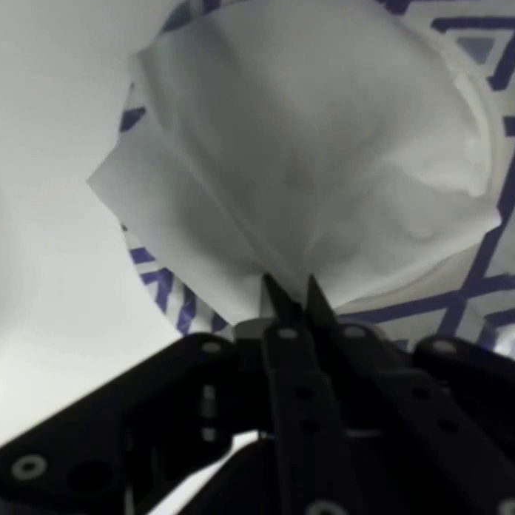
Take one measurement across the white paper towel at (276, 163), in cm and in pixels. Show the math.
Real span ≈ 10.4 cm
Opposite edges: (143, 240), (445, 66)
Apparent span = sqrt((445 - 143)^2 + (240 - 66)^2) = 349 px
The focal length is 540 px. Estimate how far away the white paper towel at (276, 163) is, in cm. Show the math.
Depth = focal length * real span / apparent span = 540 * 10.4 / 349 = 16.1 cm
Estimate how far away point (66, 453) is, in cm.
8.8
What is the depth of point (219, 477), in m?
0.087
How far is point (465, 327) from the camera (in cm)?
18.4
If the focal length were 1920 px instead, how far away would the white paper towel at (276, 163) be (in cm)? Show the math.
Depth = focal length * real span / apparent span = 1920 * 10.4 / 349 = 57.2 cm
